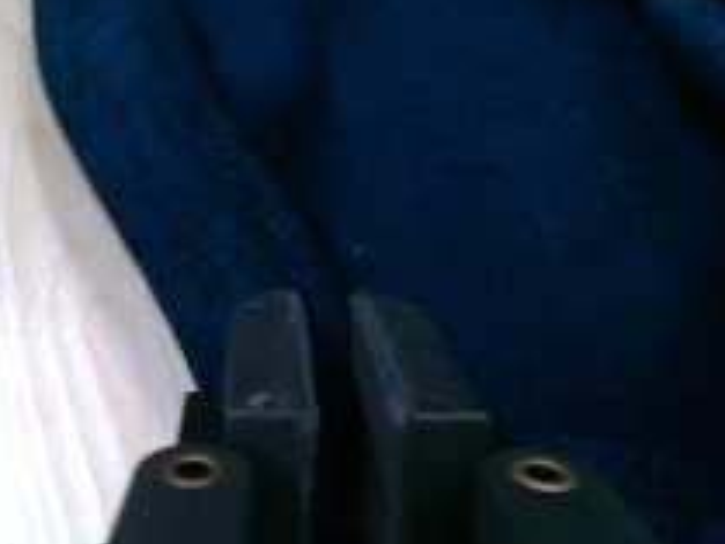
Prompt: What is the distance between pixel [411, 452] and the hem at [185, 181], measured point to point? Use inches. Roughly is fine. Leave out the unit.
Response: 3

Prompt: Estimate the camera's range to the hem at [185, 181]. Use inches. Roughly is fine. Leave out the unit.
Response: 5

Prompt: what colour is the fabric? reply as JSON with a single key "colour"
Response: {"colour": "dark blue"}

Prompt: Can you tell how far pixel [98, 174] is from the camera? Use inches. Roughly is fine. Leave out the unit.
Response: 6

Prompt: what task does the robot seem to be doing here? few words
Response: Probably grasping or handling cloth

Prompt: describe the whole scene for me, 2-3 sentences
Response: A close-up view past two dark gripper fingers, which come up from the bottom of the frame with a narrow gap between them. Dark blue fabric with some folds fills most of the view. A pale, wood-grained surface shows along the left side.

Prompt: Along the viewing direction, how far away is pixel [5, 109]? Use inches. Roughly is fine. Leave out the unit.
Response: 7

